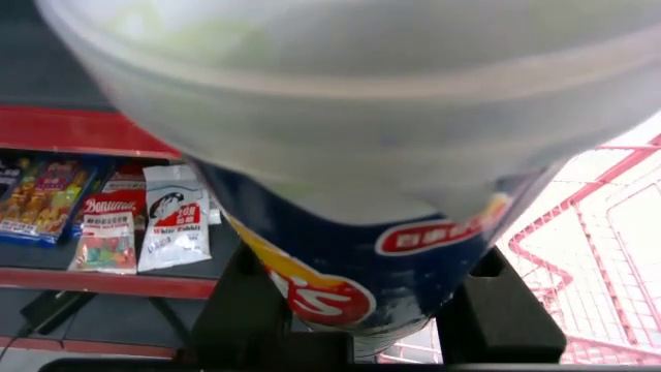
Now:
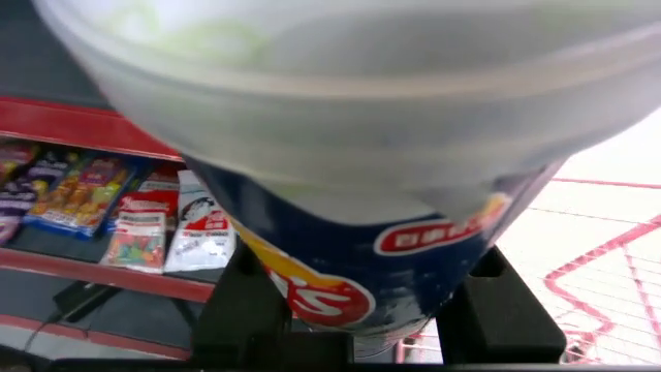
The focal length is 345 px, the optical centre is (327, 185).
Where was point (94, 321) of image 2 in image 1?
[69, 330]
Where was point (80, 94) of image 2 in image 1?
[23, 94]
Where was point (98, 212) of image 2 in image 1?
[60, 217]
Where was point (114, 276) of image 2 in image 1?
[84, 281]
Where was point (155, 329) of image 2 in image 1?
[135, 330]
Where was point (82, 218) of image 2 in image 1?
[42, 225]
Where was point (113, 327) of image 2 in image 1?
[90, 333]
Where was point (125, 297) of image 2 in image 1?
[100, 301]
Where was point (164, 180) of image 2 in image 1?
[128, 179]
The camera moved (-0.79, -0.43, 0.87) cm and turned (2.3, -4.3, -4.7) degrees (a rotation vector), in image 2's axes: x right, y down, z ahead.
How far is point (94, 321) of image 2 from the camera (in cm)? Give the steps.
In image 1: (69, 330)
Lens distortion: small
Without the rotation = (69, 330) rotated by (-2.3, 4.3, 4.7) degrees = (93, 318)
Disparity in y = 318 - 321 = -3 px, too small to triangulate
Estimated depth: about 102.9 cm
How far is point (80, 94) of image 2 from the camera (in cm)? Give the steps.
In image 1: (23, 94)
Lens distortion: small
Without the rotation = (23, 94) rotated by (-2.3, 4.3, 4.7) degrees = (76, 92)
Disparity in x = 76 - 80 = -4 px, too small to triangulate
Estimated depth: about 34.8 cm
